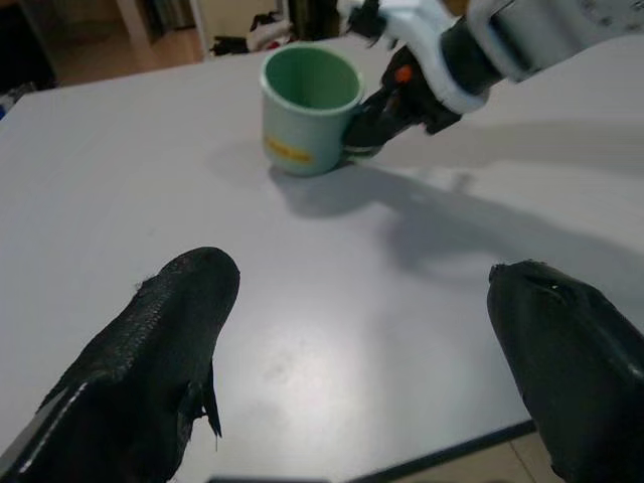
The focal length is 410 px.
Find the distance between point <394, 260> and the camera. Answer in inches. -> 11.8 in
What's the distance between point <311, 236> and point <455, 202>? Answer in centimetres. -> 12.2 cm
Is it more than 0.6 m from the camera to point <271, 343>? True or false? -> false
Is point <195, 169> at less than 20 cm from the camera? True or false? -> false
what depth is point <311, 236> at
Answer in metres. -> 0.318 m
